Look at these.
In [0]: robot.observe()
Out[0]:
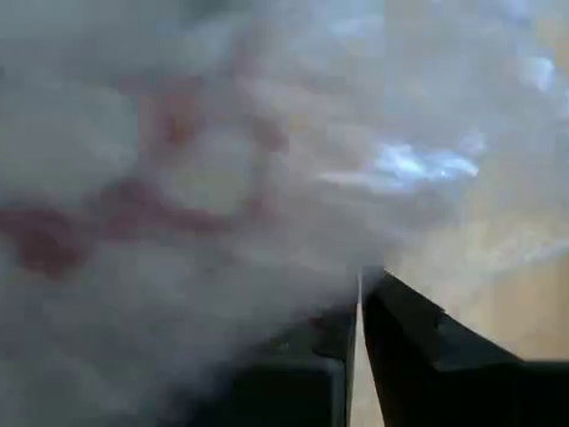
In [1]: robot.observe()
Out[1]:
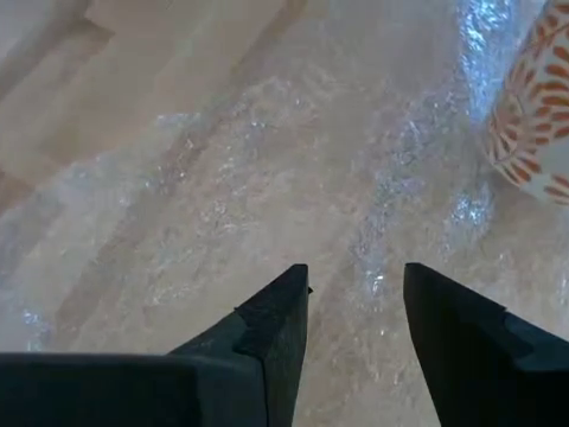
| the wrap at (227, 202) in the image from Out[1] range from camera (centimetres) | 20 |
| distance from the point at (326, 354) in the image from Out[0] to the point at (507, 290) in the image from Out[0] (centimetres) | 18 |
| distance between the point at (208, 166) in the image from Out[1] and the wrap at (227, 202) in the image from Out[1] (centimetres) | 2 |
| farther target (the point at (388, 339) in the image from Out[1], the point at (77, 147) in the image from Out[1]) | point at (77, 147) in the image from Out[1] |
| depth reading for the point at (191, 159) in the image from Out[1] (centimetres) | 21 |
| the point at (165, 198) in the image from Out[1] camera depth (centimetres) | 20 |
